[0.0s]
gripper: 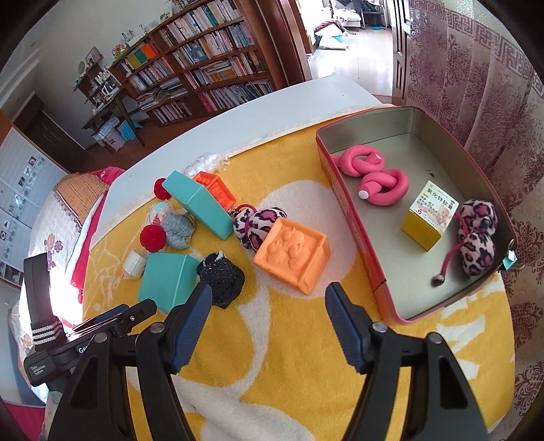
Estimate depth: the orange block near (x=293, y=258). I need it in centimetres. Seen from the camera, the orange block near (x=293, y=258) lies at a depth of 18.6cm.
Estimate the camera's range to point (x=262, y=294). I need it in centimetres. Point (x=262, y=294) appears at a camera distance of 23.2cm.
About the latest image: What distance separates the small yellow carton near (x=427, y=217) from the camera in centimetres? The distance between the lens and the small yellow carton near (x=427, y=217) is 15.8cm.
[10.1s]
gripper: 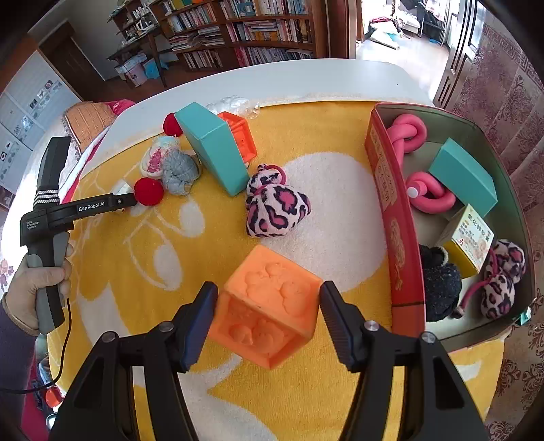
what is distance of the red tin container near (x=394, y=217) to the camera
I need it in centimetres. From the lens, the red tin container near (x=394, y=217) is about 15.4cm away.
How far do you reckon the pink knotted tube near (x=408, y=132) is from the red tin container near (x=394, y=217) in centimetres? The estimated distance from the red tin container near (x=394, y=217) to the pink knotted tube near (x=408, y=132) is 11.3cm.
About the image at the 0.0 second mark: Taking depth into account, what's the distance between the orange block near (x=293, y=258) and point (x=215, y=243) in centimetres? A straight line from the orange block near (x=293, y=258) to point (x=215, y=243) would be 13.8cm long.
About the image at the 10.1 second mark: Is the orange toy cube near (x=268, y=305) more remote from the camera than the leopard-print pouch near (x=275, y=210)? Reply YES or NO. NO.
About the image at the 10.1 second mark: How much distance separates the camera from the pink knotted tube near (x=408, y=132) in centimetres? The pink knotted tube near (x=408, y=132) has a depth from the camera of 17.5cm.
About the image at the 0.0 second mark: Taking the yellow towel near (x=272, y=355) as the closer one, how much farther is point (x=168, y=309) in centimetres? Subtracting the depth of the yellow towel near (x=272, y=355) from that of point (x=168, y=309) gives 3.1cm.
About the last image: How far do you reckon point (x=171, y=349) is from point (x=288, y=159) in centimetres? Straight-line distance, point (x=171, y=349) to point (x=288, y=159): 22.1cm.
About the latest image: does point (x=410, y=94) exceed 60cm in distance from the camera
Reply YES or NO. NO.
